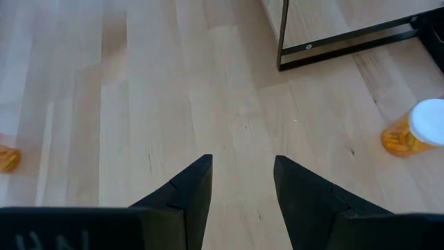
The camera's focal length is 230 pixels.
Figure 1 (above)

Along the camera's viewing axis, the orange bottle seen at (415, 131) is 20.4 centimetres out.
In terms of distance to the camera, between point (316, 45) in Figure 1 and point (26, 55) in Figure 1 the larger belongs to point (26, 55) in Figure 1.
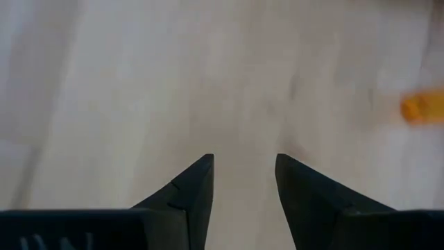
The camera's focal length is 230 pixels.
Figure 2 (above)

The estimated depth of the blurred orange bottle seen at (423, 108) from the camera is 22.7 centimetres.
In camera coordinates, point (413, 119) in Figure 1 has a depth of 20.6 centimetres.
